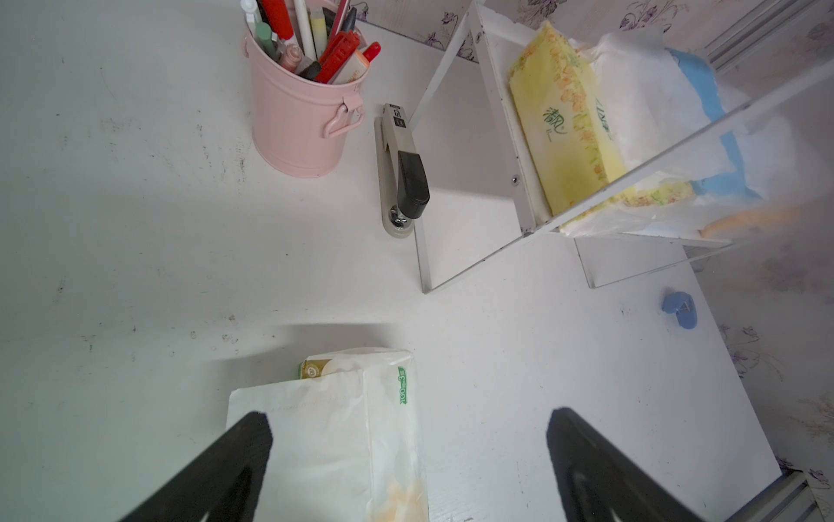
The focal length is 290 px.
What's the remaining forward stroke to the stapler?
23 cm.
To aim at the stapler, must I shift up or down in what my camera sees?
Up.
